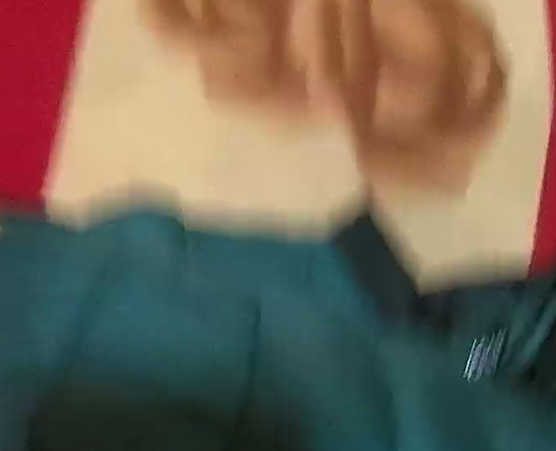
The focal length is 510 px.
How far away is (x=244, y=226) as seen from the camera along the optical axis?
0.242 metres

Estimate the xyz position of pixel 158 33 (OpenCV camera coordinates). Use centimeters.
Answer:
(-5.5, -10.1, 24.6)

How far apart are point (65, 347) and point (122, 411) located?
0.091 feet

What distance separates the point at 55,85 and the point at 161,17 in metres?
0.064

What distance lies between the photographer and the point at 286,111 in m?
0.255

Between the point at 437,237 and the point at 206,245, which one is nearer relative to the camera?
the point at 206,245

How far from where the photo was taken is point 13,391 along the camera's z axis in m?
0.120

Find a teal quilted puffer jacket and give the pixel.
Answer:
(149, 315)

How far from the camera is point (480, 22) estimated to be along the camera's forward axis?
272 millimetres

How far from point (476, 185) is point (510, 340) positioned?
8.5cm

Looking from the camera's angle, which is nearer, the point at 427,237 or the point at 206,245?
the point at 206,245

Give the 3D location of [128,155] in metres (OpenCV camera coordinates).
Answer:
(-0.071, -0.036, 0.243)

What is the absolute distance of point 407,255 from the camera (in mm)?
267

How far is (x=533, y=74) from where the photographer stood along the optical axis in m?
0.278

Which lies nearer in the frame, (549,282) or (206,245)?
(206,245)

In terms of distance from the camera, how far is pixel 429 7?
267 mm

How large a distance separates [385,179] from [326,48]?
0.244 feet

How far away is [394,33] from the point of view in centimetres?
26.4
